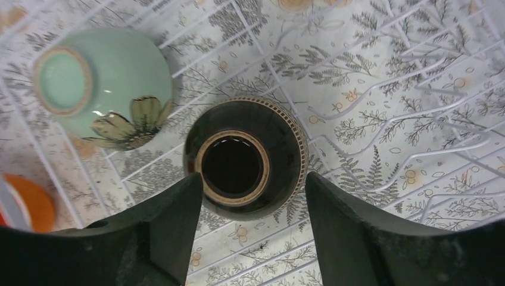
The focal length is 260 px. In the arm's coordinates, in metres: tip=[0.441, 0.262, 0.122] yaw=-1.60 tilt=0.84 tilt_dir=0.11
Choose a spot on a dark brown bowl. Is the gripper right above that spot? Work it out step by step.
Dark brown bowl: at (238, 161)
Where the gripper would land: (260, 170)
Error right in the image ≈ -0.015 m
Error up in the image ≈ 0.006 m
Image right, in the arm's axes = (cos(yaw), sin(yaw)) = (cos(-1.60), sin(-1.60)) = (-0.029, -1.000)
Image up, in the arm's axes = (-sin(yaw), cos(yaw)) = (1.000, -0.029)
Move = error right × image right + error up × image up = -0.015 × (-0.029, -1.000) + 0.006 × (1.000, -0.029) = (0.006, 0.015) m
Target = tip + move = (0.441, 0.262) + (0.006, 0.015) = (0.447, 0.277) m
Distance to move = √(0.006² + 0.015²) = 0.016 m
Lined up (within 0.02 m)? 0.016 < 0.02, so yes
